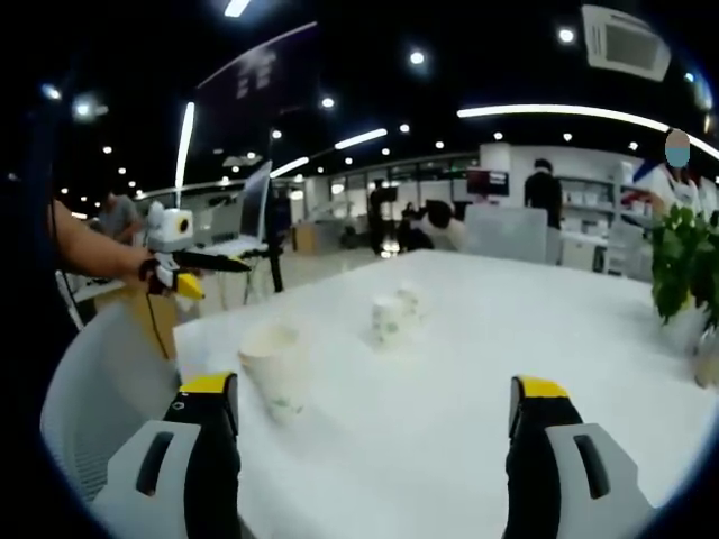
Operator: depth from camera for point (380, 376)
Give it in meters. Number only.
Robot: 0.319
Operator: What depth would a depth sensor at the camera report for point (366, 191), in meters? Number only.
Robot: 5.697
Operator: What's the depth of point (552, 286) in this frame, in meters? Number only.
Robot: 0.608
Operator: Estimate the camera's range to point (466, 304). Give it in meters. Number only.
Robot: 0.547
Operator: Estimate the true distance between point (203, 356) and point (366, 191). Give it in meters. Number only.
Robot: 5.787
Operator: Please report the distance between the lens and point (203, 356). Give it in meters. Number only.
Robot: 0.346
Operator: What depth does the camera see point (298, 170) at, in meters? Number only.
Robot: 5.399
